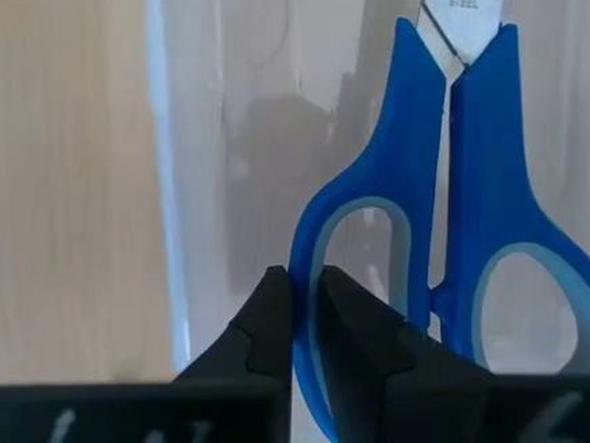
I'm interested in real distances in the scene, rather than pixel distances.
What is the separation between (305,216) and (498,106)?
47 millimetres

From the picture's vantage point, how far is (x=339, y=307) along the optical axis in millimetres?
83

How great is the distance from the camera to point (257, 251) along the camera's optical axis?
0.139 m

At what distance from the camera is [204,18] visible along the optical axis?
0.420 feet

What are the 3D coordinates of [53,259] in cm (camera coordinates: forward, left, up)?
(14.0, 8.0, -1.3)

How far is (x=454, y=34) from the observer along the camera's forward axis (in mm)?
93

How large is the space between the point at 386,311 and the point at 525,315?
0.090m

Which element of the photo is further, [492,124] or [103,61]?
[103,61]

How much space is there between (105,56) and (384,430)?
4.94 inches

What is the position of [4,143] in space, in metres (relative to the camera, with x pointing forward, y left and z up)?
(0.133, 0.093, 0.025)

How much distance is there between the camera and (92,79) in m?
0.130

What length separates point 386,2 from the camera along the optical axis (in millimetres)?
129

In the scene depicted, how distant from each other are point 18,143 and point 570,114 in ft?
0.565

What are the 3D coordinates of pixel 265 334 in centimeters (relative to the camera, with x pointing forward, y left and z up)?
(7.0, 0.5, -1.8)

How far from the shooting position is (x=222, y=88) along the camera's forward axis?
13.2 cm

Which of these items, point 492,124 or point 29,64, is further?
point 29,64

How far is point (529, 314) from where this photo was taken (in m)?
0.147

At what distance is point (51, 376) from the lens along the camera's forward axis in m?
0.147

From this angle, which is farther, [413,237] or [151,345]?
[151,345]

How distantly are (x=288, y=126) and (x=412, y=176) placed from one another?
0.050 m
